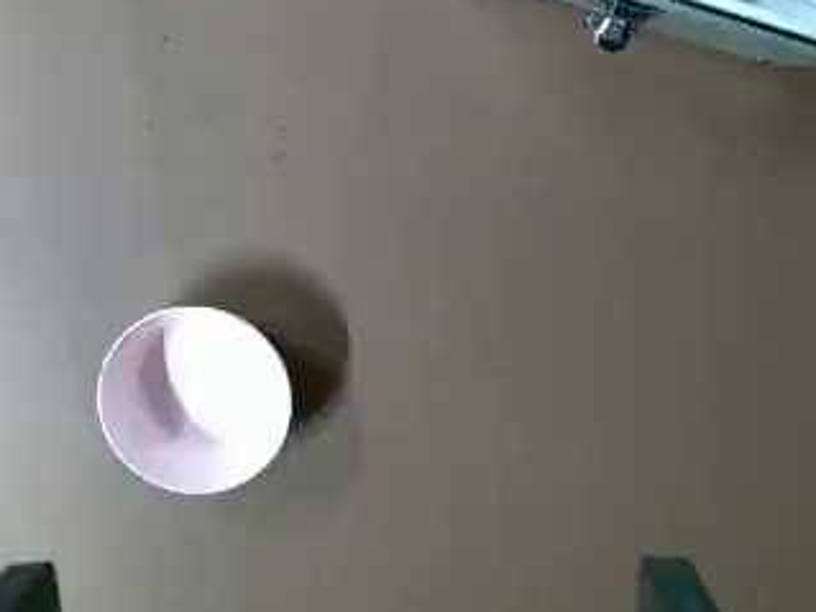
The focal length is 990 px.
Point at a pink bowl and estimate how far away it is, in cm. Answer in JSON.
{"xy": [190, 385], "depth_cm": 65.2}
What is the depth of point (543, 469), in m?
0.66
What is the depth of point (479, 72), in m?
0.62
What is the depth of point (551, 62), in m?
0.62
